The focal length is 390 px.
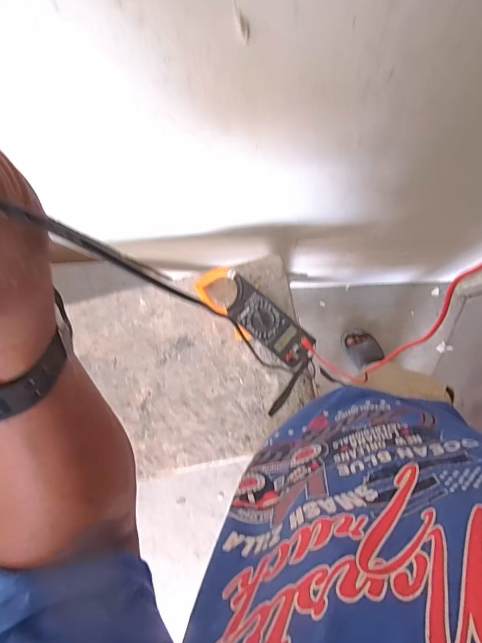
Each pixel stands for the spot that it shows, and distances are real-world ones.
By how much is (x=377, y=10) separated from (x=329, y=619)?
14.44 inches

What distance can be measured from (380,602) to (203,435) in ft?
1.714

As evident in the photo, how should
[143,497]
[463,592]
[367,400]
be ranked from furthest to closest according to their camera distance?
1. [143,497]
2. [367,400]
3. [463,592]

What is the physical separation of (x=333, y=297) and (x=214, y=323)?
2.807ft

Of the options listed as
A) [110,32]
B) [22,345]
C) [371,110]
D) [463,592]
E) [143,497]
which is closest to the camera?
[22,345]

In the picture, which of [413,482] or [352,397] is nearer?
[413,482]

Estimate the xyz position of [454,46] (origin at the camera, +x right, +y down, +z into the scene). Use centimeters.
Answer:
(16.2, -20.9, 28.9)

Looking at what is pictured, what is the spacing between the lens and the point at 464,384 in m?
1.138

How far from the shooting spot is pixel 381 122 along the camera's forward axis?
0.388m

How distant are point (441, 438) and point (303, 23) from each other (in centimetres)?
35.4

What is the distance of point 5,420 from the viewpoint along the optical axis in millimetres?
174

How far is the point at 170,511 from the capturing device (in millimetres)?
1534

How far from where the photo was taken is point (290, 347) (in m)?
0.659

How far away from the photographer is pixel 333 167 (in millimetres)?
488

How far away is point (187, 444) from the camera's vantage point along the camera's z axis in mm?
713

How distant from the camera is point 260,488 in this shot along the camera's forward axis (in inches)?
15.34

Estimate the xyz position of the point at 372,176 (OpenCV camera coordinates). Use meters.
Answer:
(0.177, -0.194, 0.518)

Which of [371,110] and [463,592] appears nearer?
[463,592]

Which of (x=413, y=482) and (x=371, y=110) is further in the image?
(x=371, y=110)

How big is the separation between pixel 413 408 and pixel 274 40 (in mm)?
392

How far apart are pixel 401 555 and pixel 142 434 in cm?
56.2

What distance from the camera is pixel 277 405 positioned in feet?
2.273

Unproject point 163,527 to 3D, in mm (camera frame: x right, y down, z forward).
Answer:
(-293, 783, 1518)
